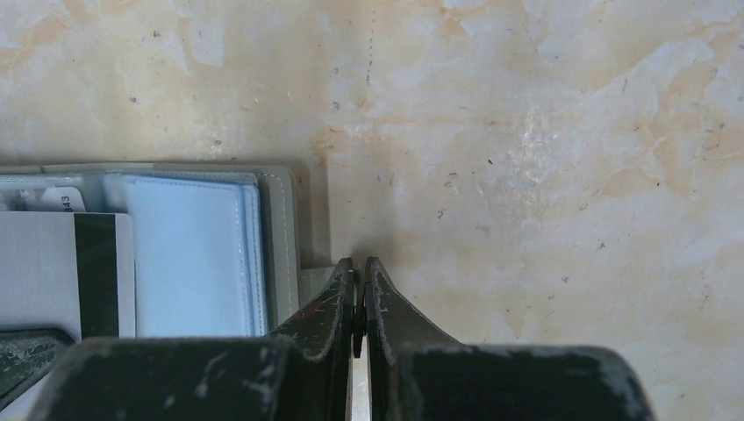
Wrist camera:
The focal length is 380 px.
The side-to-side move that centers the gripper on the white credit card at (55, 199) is 0.115 m left.
